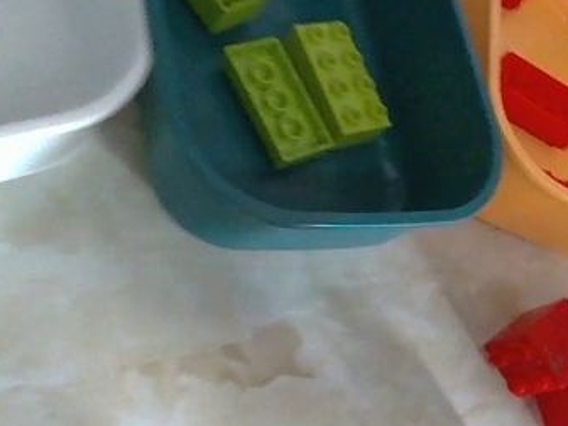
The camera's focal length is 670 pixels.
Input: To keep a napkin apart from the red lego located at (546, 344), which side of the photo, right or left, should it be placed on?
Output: left
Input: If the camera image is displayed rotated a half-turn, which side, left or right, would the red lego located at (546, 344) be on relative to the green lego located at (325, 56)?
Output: left
